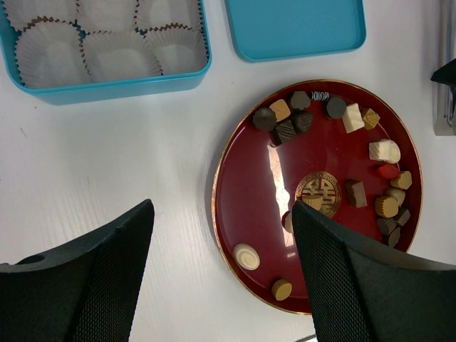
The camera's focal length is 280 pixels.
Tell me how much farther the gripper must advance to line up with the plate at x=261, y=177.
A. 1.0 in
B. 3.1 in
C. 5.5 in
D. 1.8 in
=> C
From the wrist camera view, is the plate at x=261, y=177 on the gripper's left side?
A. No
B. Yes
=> A
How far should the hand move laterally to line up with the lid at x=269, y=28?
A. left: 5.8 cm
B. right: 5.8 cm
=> B
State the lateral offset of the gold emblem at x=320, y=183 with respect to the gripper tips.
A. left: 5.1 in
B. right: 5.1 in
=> B
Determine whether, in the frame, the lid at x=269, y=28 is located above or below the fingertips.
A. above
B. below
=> A
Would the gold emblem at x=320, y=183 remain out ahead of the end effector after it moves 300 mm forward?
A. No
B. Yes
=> A
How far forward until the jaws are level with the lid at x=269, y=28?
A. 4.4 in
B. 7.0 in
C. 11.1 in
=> C
